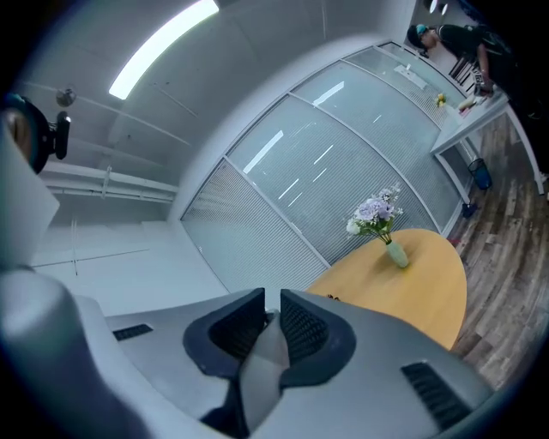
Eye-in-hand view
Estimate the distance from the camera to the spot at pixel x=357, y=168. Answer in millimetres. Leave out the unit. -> 940
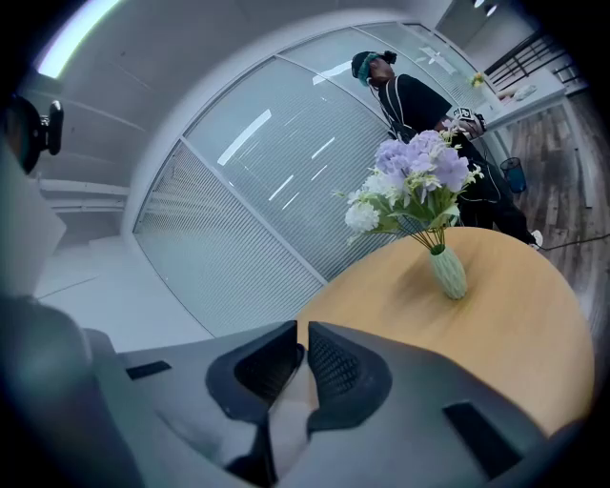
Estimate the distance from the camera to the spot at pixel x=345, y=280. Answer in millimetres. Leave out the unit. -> 683
